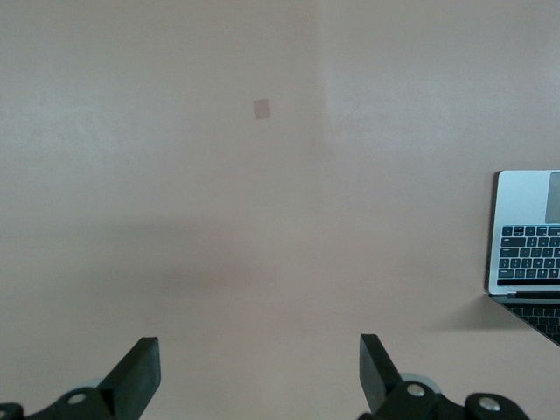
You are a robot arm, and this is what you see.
The camera's distance to the laptop at x=528, y=231 comes out to 0.557 metres.
Point x=93, y=360 is at a depth of 0.606 metres.
Going straight from the laptop at x=528, y=231 to point x=390, y=370 covers 0.576 metres.
The distance between the lens and point x=154, y=81 is 0.534 metres.
Seen from the camera, point x=411, y=267 lies at a depth of 0.573 metres.
